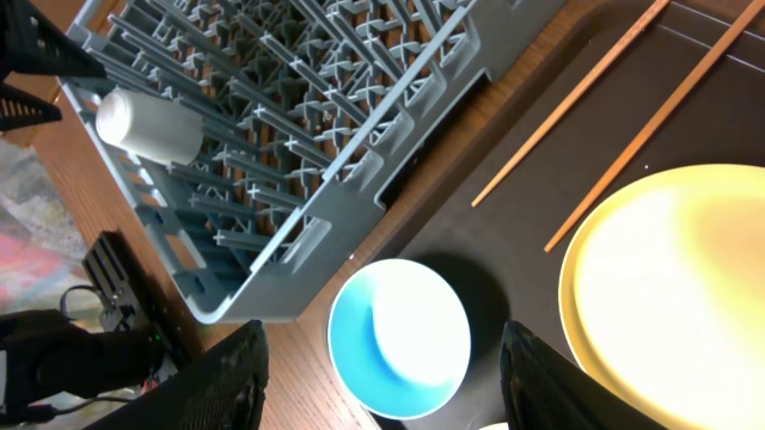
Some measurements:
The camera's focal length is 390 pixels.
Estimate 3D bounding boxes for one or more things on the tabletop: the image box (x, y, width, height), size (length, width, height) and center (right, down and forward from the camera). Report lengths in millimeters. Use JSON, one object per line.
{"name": "blue bowl", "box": [328, 259, 142, 161], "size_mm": [118, 112, 43], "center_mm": [16, 101, 324]}

